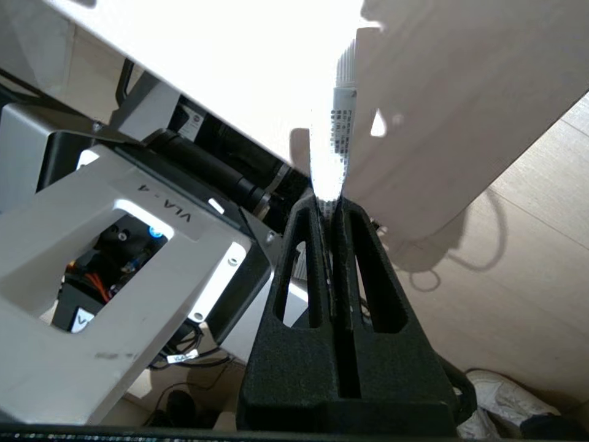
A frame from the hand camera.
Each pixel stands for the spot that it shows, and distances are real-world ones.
Quick check: how far is pixel [537, 90] from pixel [183, 45]?
Approx. 148 millimetres.
What's the camera's distance to pixel [445, 34]?
Approx. 149 millimetres.
How far is it from pixel [445, 34] over to pixel [424, 167]?
Approx. 54 millimetres.
How far is pixel [424, 167] from where the picture was taken?
Approx. 177 millimetres.
When you look at this picture and think about how far things are from the camera, which would you say is nearer, pixel [227, 285] or pixel [183, 45]?
Pixel [183, 45].
Which is more close to camera, pixel [44, 168] or pixel [358, 19]?
Pixel [358, 19].
How far away does pixel [537, 90] sit from the point where this was shot?
Approx. 150 millimetres.
Could you work out the distance between pixel [358, 19] and pixel [44, 168]?
Approx. 389 millimetres.
